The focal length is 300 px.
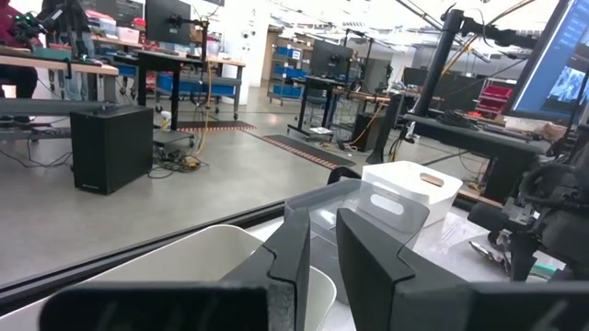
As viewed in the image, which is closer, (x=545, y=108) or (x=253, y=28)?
(x=545, y=108)

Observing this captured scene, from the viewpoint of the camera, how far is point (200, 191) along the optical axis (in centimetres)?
244.1

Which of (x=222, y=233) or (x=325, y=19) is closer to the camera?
(x=222, y=233)

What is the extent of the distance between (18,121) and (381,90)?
4.583m

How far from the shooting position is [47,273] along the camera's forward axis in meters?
0.295

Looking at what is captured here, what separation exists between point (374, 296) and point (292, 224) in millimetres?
30

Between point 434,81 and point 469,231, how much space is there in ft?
2.217

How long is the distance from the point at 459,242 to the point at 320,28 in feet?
19.208

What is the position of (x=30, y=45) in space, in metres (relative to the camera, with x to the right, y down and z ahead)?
(-1.925, -0.889, 2.136)

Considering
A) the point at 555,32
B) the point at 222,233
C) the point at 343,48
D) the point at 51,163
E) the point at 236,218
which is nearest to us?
the point at 222,233

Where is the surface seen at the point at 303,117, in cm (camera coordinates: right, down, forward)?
(9.9, -81.5, 476.6)

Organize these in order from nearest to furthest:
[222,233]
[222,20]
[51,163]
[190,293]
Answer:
1. [190,293]
2. [222,233]
3. [51,163]
4. [222,20]

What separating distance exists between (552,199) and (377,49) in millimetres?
5743

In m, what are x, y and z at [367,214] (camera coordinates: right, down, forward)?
(0.123, 0.081, 0.518)

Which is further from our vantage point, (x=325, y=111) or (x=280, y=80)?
(x=280, y=80)

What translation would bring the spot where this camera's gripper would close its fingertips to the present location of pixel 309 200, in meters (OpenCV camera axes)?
(0.008, 0.027, 0.312)

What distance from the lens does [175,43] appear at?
2.934 metres

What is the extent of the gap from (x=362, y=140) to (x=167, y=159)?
280.0cm

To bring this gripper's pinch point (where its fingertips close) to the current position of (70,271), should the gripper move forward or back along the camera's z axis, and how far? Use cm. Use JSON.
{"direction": "forward", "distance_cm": 19.3}

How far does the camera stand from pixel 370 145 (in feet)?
14.863

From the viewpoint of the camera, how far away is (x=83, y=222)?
176.5 cm

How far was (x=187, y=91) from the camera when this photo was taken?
3.586 meters

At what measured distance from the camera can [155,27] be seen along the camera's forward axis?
8.790 feet

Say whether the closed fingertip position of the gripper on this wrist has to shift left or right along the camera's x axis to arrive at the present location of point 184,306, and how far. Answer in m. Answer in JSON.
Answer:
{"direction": "left", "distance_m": 0.023}

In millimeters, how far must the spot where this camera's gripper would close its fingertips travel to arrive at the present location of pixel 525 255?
369

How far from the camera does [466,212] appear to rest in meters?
0.693

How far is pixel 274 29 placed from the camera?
19.241 ft
